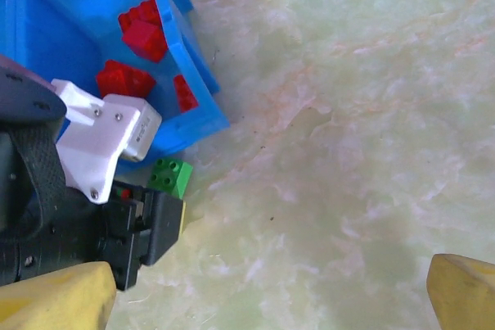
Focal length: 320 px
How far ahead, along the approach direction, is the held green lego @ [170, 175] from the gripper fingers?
200 mm
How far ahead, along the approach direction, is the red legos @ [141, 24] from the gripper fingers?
331 mm
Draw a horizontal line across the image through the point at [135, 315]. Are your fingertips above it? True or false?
true
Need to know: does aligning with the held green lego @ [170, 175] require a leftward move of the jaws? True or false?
true
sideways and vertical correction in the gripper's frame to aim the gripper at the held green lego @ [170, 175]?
left 92 mm; down 80 mm
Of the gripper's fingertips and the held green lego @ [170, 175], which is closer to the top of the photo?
the held green lego @ [170, 175]
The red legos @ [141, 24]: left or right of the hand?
left
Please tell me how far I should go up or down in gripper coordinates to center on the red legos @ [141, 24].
up 49 mm
